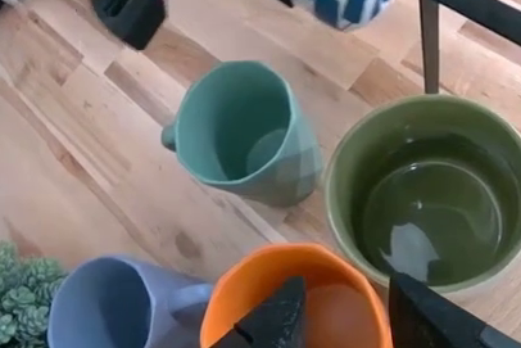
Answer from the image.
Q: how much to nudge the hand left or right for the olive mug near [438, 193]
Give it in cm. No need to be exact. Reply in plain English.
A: I need to move sideways to line up with the olive mug near [438, 193], and the move is 7 centimetres right.
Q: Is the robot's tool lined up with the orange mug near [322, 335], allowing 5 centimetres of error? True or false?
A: False.
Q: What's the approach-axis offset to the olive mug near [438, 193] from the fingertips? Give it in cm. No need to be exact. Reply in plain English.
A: The gripper's remaining advance to be level with the olive mug near [438, 193] is 17 centimetres.
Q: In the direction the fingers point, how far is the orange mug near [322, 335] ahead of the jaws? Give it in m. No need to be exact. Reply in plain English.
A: Along the tool axis, the orange mug near [322, 335] sits beyond the tool tip by 0.13 metres.
